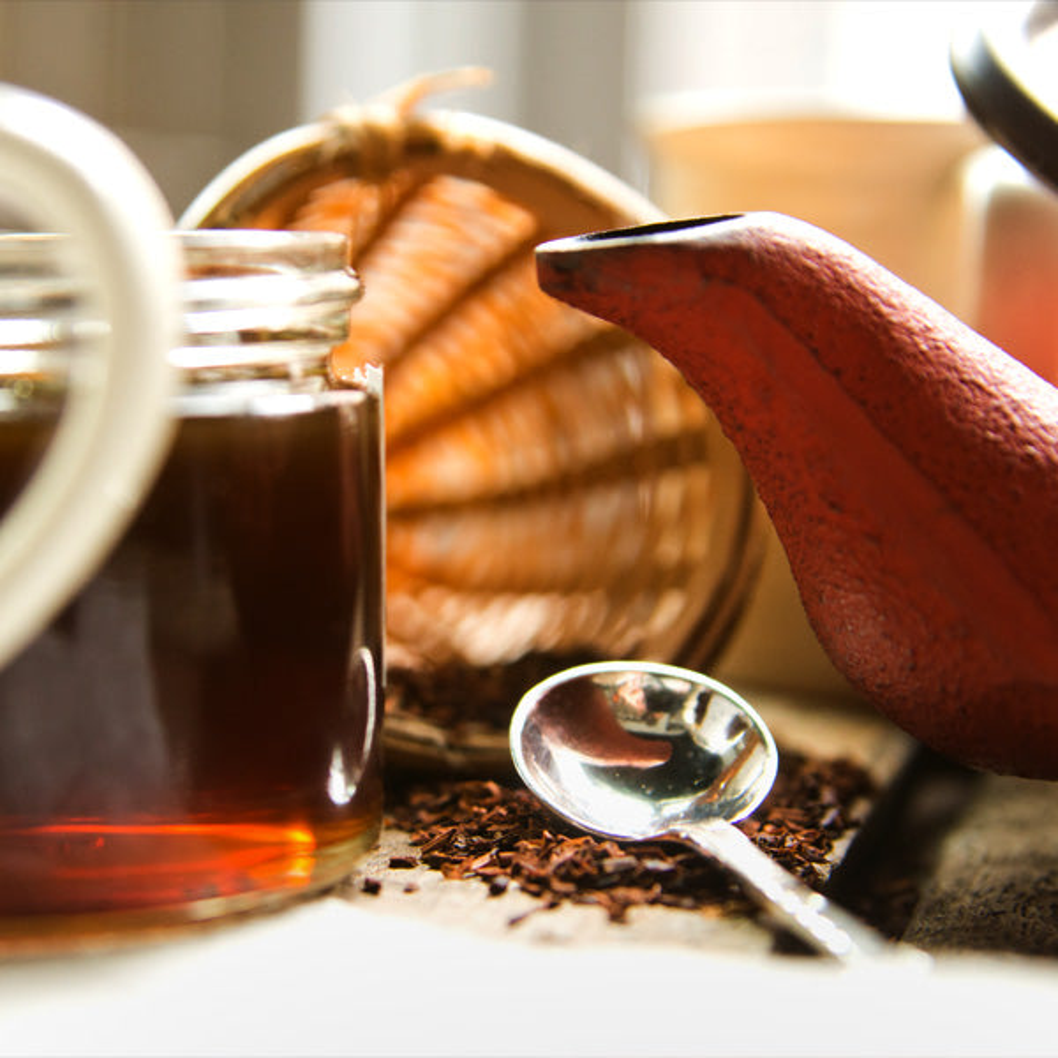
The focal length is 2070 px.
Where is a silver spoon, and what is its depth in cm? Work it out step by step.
Pixel: (669, 778)
Edges: (542, 683), (891, 947)
Span in the image = √((891 - 542)² + (947 - 683)²) = 438 px
Real span ≈ 6.4 cm
Distance from the camera = focal length · real span / span in the image = 2070 · 6.4 / 438 = 30.2 cm
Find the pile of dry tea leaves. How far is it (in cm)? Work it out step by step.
Pixel: (619, 868)
Edges: (394, 826), (856, 822)
Span in the image = √((856 - 394)² + (826 - 822)²) = 462 px
Real span ≈ 6.6 cm
Distance from the camera = focal length · real span / span in the image = 2070 · 6.6 / 462 = 29.6 cm
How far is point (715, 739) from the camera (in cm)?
30.3
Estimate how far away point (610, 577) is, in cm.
40.2
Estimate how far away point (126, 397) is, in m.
0.229
